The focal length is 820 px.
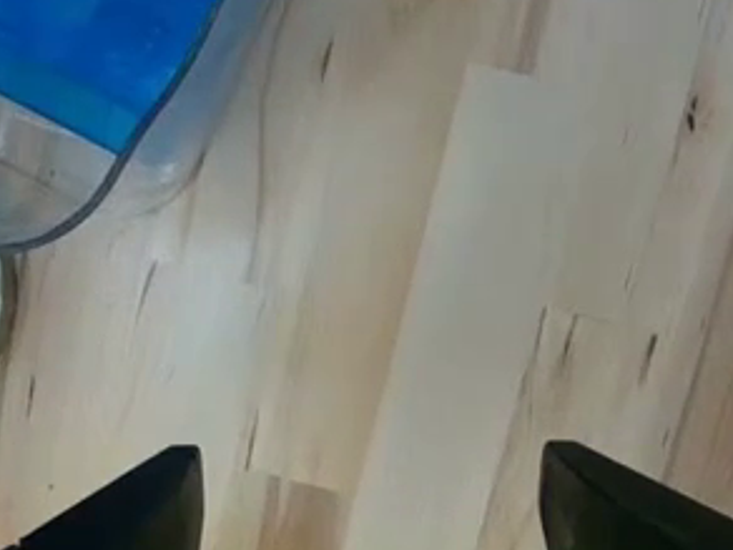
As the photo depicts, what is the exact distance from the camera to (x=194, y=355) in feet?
0.90

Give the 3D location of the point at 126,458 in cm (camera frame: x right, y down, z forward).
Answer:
(-8.5, 6.4, 27.6)

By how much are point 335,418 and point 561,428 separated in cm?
7.6

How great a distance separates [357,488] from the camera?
0.28m

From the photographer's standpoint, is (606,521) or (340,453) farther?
(340,453)

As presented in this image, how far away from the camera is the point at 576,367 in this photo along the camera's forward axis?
0.28 metres

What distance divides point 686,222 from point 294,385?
13.9 cm

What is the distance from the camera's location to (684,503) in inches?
3.42

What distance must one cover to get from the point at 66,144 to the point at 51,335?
0.07 m

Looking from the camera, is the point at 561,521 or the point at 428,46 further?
the point at 428,46

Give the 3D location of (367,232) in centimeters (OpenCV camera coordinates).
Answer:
(0.0, -1.4, 27.4)

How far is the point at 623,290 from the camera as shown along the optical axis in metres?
0.28

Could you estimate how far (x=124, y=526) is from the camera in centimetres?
7.6

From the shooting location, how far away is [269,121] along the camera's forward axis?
273 millimetres

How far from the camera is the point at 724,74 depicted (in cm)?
27.3

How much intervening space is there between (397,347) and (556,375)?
0.05 m

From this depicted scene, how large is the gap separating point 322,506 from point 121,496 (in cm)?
20.2

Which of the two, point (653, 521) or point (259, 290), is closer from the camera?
point (653, 521)

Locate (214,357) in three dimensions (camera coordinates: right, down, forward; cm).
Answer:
(-5.3, 2.9, 27.5)

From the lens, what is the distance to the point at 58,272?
27.4 centimetres

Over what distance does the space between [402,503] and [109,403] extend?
10.8cm
